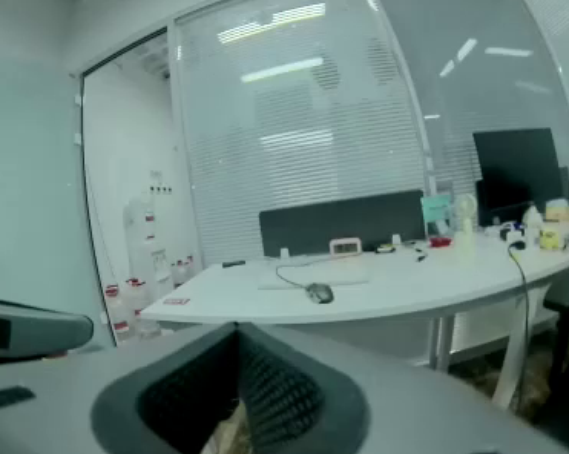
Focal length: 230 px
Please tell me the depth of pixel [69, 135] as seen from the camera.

Approx. 115.7 centimetres.

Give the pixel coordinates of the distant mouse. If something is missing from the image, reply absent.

[322, 293]

